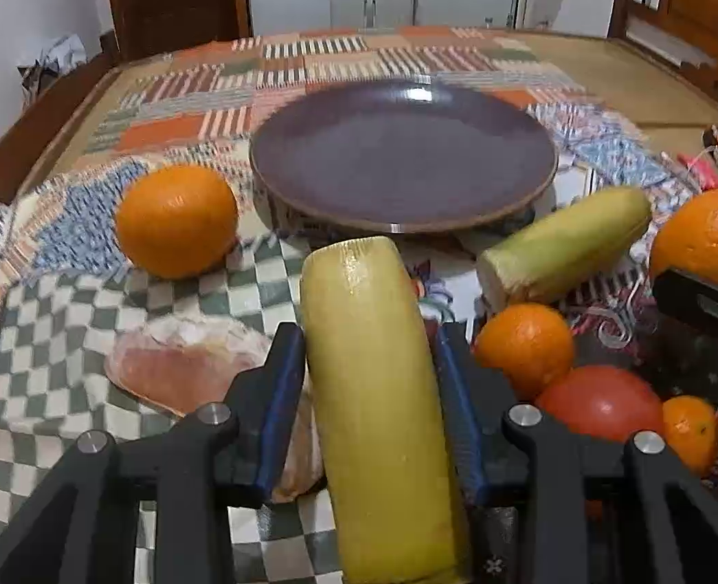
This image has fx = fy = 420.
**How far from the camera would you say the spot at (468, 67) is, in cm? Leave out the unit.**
89.7

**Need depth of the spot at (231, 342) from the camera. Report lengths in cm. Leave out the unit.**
14.9

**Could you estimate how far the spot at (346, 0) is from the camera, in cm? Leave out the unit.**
142.1

